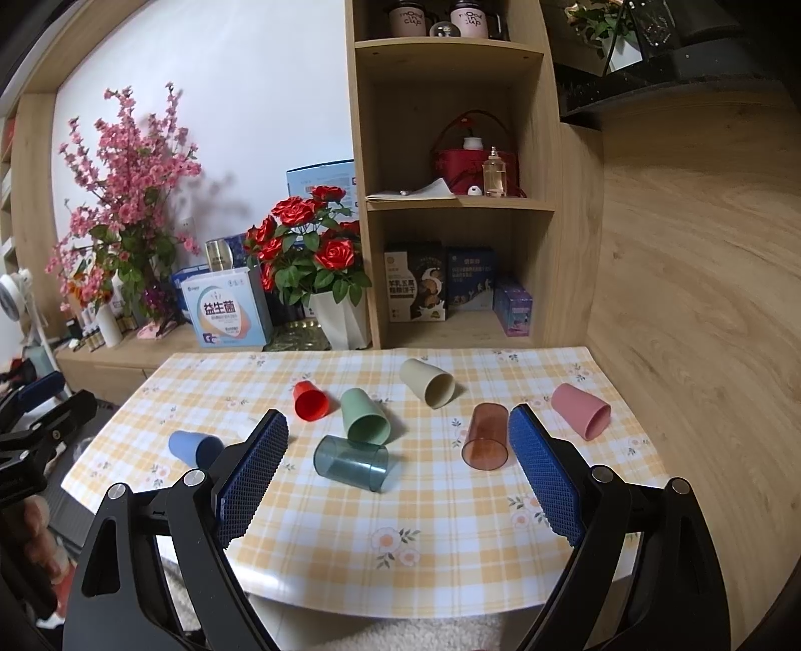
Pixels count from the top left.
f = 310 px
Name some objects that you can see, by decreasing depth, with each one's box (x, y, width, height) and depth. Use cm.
white blue box: [448, 247, 49, 64], 93.7 cm
white blue box: [287, 159, 72, 63], 84.9 cm
white blue box: [181, 268, 92, 80], 83.7 cm
white flower pot: [309, 292, 62, 58], 76.2 cm
glass perfume bottle: [483, 147, 25, 50], 62.9 cm
red rose bouquet: [245, 186, 126, 120], 61.5 cm
beige cup: [400, 359, 56, 50], 59.2 cm
red cup: [293, 381, 36, 41], 56.3 cm
green cup: [340, 388, 51, 57], 52.2 cm
brown transparent cup: [462, 403, 47, 68], 44.7 cm
red cup: [551, 383, 60, 58], 42.9 cm
blue cup: [168, 430, 57, 41], 39.2 cm

